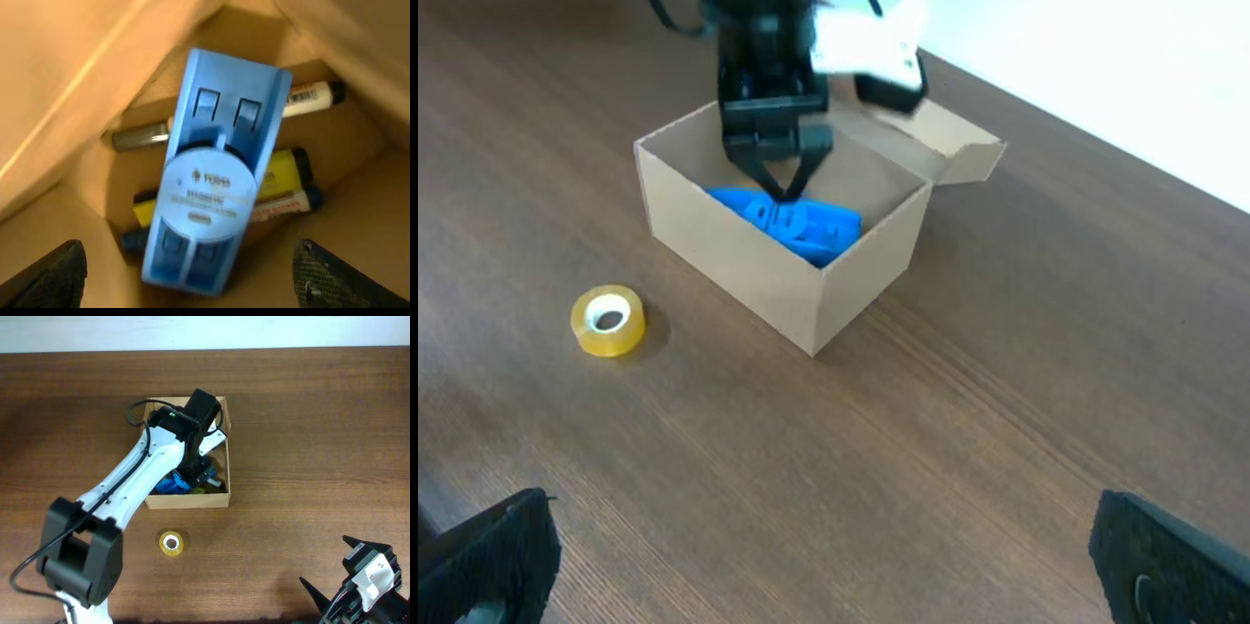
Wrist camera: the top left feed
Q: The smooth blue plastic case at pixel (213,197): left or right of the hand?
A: Right
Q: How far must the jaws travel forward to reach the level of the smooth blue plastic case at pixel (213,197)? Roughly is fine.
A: 5 cm
